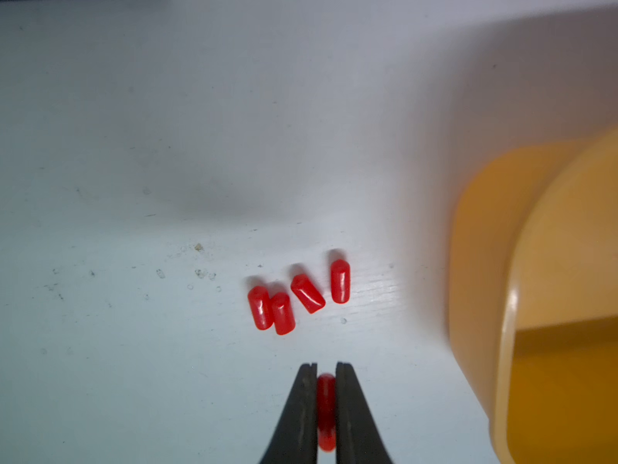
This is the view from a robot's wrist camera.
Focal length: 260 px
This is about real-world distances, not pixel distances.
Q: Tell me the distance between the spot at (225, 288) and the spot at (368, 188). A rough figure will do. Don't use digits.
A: Ten centimetres.
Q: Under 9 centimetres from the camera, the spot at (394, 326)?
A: No.
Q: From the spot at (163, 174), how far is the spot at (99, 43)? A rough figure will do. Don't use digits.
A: Six centimetres.
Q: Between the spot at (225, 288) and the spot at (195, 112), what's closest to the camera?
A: The spot at (195, 112).
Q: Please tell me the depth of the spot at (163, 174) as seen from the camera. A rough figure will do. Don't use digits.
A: Fourteen centimetres.
